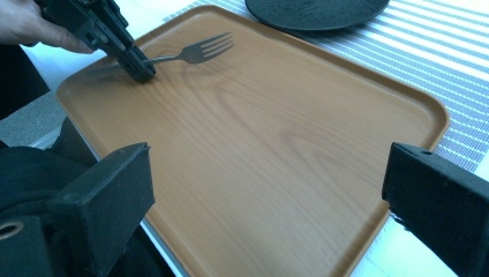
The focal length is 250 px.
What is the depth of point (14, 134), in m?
1.294
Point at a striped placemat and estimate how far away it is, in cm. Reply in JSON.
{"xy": [456, 52], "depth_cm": 29.3}
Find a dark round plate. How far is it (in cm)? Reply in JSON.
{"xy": [317, 12], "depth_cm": 36.3}
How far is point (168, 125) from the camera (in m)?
0.271
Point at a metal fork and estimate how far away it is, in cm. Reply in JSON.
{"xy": [196, 53], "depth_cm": 31.7}
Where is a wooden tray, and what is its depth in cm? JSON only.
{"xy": [277, 150], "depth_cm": 23.7}
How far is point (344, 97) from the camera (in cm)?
26.6
